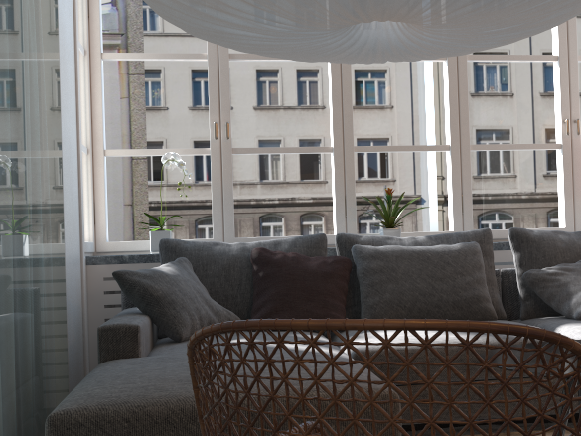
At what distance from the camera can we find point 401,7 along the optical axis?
233cm

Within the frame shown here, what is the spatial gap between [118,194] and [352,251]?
58.5 m

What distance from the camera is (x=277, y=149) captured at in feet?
16.4

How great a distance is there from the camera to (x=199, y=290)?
4.02 meters

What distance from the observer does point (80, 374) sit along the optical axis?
4262 millimetres

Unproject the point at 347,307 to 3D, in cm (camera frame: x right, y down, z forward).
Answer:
(28, 44, 427)

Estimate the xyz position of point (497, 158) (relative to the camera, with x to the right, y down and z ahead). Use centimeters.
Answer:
(1287, -372, 5392)

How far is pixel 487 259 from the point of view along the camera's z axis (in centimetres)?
441

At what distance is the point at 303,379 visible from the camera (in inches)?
50.2

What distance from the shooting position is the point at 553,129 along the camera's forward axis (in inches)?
2076

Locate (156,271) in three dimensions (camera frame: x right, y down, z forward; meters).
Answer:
(-0.59, 0.24, 3.93)

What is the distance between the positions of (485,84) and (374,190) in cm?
1016

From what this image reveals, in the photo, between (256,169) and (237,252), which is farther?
(256,169)

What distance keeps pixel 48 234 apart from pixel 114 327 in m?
0.50

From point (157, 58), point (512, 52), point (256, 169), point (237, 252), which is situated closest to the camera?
point (237, 252)

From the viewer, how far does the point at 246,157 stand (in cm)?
6104

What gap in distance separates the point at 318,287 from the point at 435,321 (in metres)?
2.95

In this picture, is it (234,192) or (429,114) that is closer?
(429,114)

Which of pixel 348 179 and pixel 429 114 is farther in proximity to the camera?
pixel 429 114

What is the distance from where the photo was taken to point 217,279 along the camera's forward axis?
4210 millimetres

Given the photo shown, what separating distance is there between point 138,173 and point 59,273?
5849 centimetres

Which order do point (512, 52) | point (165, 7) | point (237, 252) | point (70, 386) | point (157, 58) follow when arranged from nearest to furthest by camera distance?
point (165, 7) < point (70, 386) < point (237, 252) < point (157, 58) < point (512, 52)

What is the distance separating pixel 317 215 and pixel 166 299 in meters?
55.9
